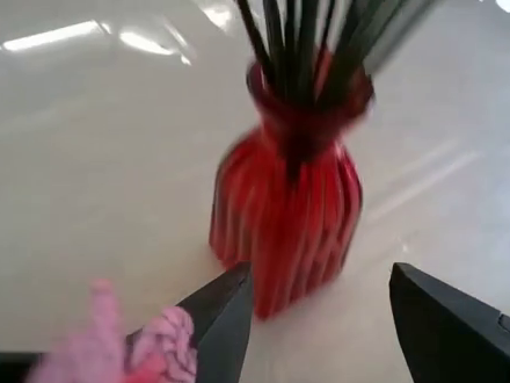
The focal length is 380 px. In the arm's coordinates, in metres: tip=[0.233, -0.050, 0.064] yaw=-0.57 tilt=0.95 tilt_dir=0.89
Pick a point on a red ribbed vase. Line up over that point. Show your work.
Red ribbed vase: pixel (290, 226)
Spot straight below the gripper: (274, 347)
Error right in the image ≈ -0.003 m
Error up in the image ≈ 0.027 m
Image right, in the arm's axes = (cos(yaw), sin(yaw)) = (cos(-0.57), sin(-0.57)) = (0.842, -0.540)
Image up, in the arm's axes = (-sin(yaw), cos(yaw)) = (0.540, 0.842)
Move = error right * image right + error up * image up = -0.003 * (0.842, -0.540) + 0.027 * (0.540, 0.842) = (0.012, 0.024) m
Goal = tip + move = (0.233, -0.050) + (0.012, 0.024) = (0.245, -0.026) m
Distance to move = sqrt(0.012^2 + 0.024^2) = 0.027 m
Lined up before the move (within 0.02 m)? 0.027 >= 0.02, so no
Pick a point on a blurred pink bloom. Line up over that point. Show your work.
Blurred pink bloom: pixel (128, 366)
Spot straight below the gripper: (274, 347)
Error right in the image ≈ -0.036 m
Error up in the image ≈ -0.034 m
Image right, in the arm's axes = (cos(yaw), sin(yaw)) = (cos(-0.57), sin(-0.57)) = (0.842, -0.540)
Image up, in the arm's axes = (-sin(yaw), cos(yaw)) = (0.540, 0.842)
Move = error right * image right + error up * image up = -0.036 * (0.842, -0.540) + (-0.034) * (0.540, 0.842) = (-0.049, -0.009) m
Goal = tip + move = (0.233, -0.050) + (-0.049, -0.009) = (0.184, -0.059) m
Distance to move = sqrt((-0.049)^2 + (-0.009)^2) = 0.050 m
Lined up before the move (within 0.02 m)? 0.050 >= 0.02, so no
